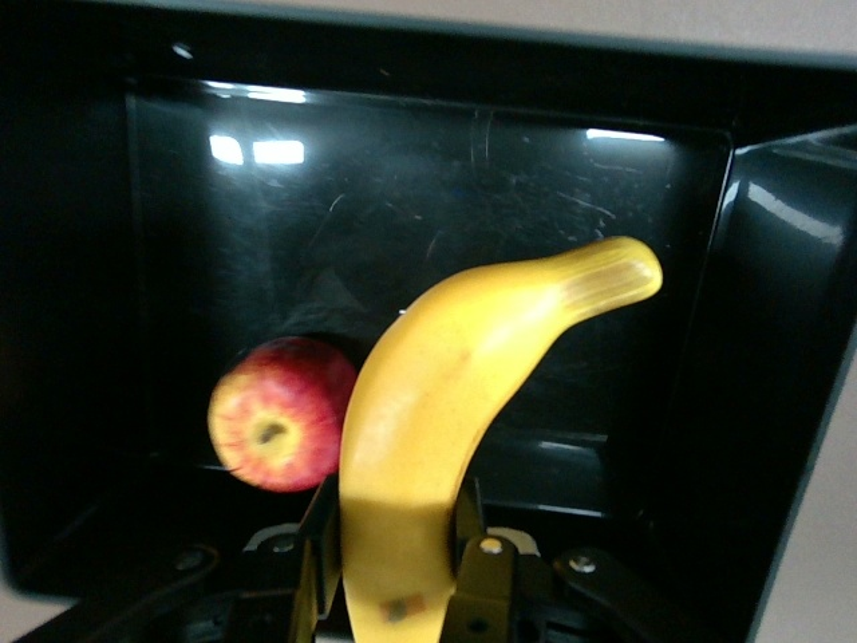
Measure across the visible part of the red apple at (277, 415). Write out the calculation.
Real size ≈ 7.5 cm
Edges: (262, 489), (294, 337)
Size in pixels = √((294 - 262)² + (489 - 337)²) = 155 px
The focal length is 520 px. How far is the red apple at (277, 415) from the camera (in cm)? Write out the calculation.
Depth = focal length × real size / size in pixels = 520 × 7.5 / 155 = 25.2 cm
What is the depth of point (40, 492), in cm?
23.5
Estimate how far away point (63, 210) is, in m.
0.232
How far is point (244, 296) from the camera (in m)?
0.285
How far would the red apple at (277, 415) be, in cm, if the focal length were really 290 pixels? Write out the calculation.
Depth = focal length × real size / size in pixels = 290 × 7.5 / 155 = 14.0 cm
